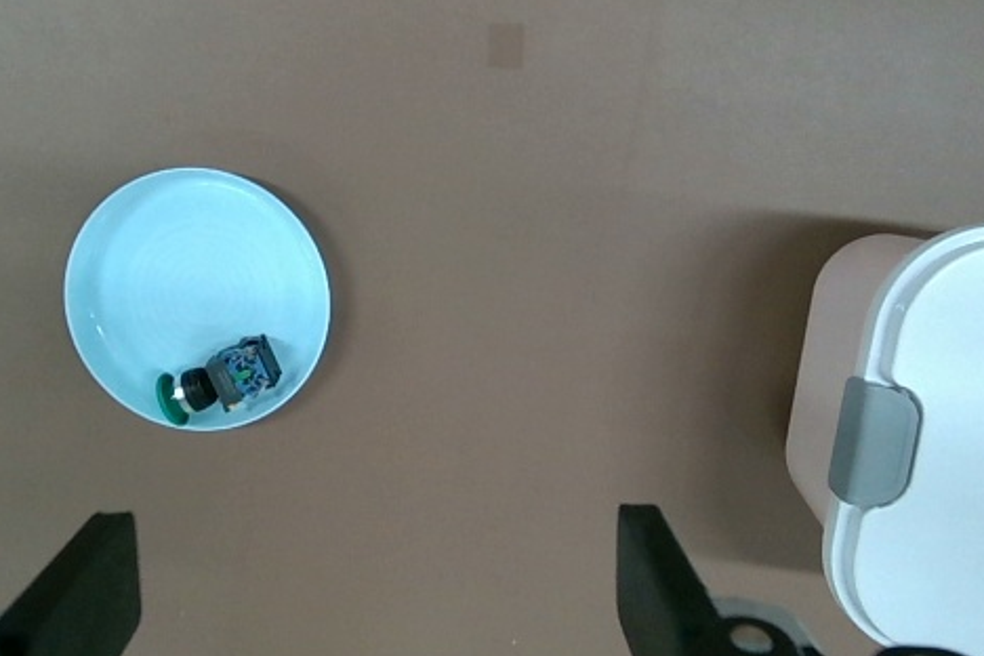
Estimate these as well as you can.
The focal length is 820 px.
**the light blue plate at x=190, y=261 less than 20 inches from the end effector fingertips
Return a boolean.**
true

